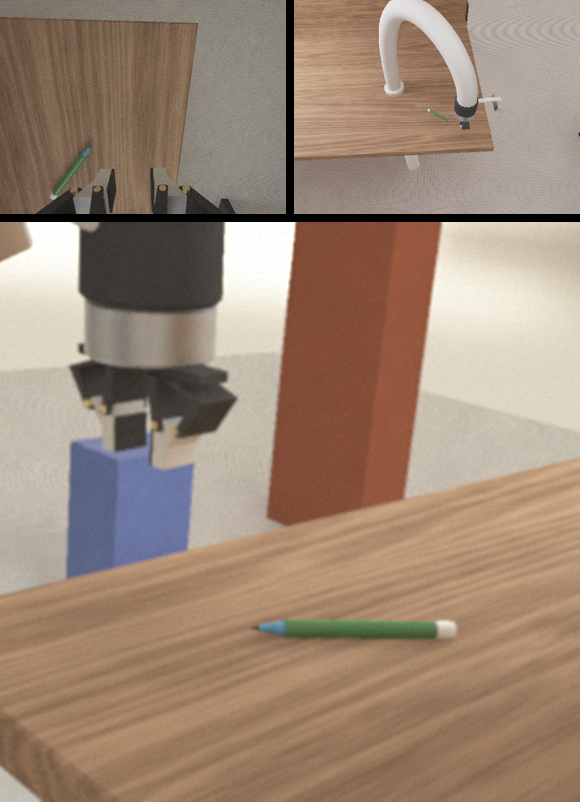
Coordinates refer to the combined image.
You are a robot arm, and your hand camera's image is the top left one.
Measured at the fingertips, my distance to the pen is 14.6 cm.
